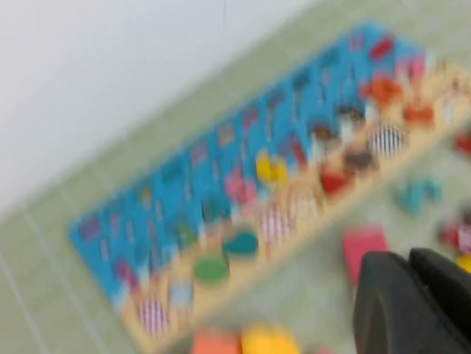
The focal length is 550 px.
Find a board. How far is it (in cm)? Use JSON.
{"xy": [198, 229], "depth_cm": 58.3}
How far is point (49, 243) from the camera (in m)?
0.63
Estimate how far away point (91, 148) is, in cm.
68.0
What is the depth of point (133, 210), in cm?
62.1
